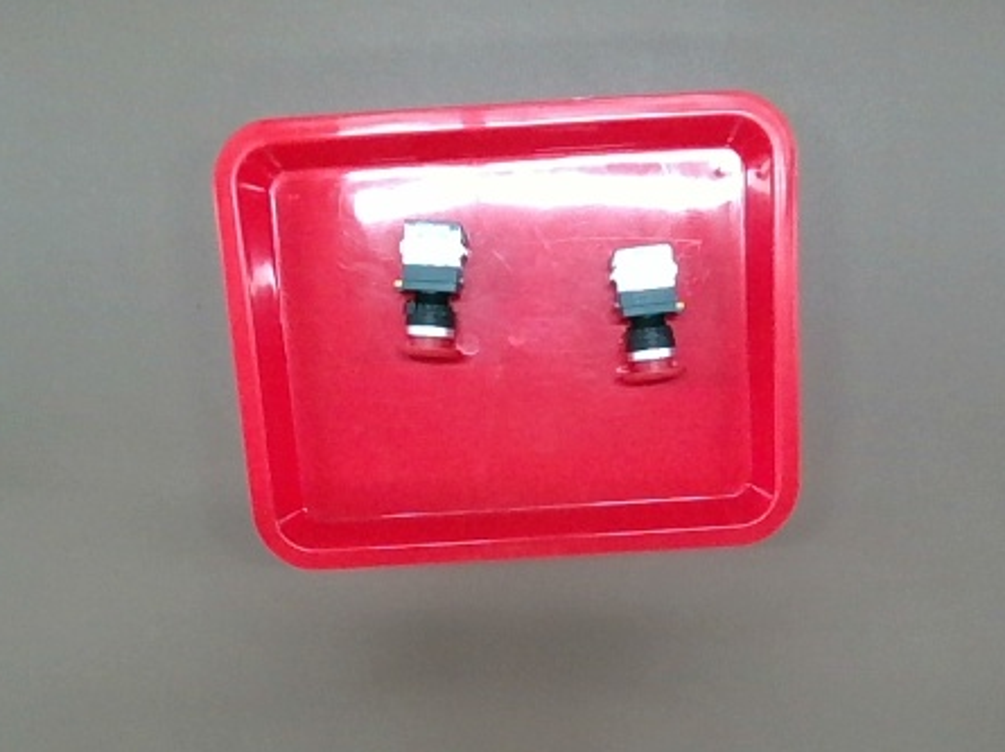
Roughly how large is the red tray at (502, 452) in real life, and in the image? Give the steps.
True span ≈ 33.0 cm
Opposite edges: (235, 346), (796, 315)
Apparent span = √((796 − 235)² + (346 − 315)²) = 562 px
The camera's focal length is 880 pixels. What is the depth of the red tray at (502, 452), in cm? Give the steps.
Depth = focal length × true span ÷ apparent span = 880 × 33.0 ÷ 562 = 51.7 cm
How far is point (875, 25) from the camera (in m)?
0.509
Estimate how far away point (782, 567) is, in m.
0.567
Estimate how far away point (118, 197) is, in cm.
52.0
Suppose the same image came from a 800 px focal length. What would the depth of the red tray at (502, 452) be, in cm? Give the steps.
Depth = focal length × true span ÷ apparent span = 800 × 33.0 ÷ 562 = 47.0 cm
